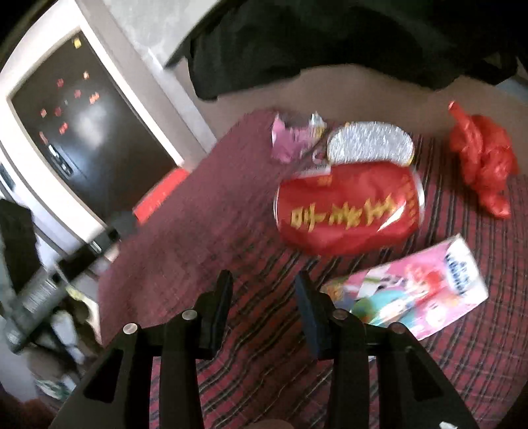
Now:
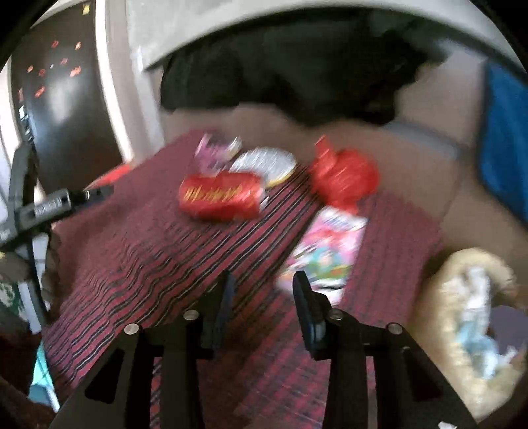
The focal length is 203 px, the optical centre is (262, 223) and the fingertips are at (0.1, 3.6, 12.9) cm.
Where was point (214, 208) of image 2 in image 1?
[356, 239]
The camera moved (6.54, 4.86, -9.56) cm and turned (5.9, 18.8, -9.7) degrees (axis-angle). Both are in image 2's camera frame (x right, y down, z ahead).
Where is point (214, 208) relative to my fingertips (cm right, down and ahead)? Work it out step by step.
Same point in image 1: (356, 239)
Lens distortion: small
Corrected for the turn = (356, 239) rotated by (-5.9, -18.8, 9.7) degrees = (279, 267)
Disparity in x = 279 - 214 = 65 px
Pixels from centre = 279 - 262 = 17 px
Depth = (focal length * move right - pixels from centre * move ahead) / disparity = (203 * 6.54 - 17 * (-9.56)) / 65 = (1327.62 - (-162.52)) / 65 = 1490.14 / 65 = 22.9 cm
Right of the camera = (x - centre x) * depth / focal length = (214 - 262) * 22.9 / 203 = -5.4 cm
Down from the camera = (y - centre y) * depth / focal length = (208 - 223) * 22.9 / 203 = -1.7 cm
From the fingertips = (right, down, depth) - fingertips = (-5.4, -1.7, 22.9) - (0.1, 3.6, 12.9) = (-5.5, -5.3, 10.0) cm
Between the fingers? no
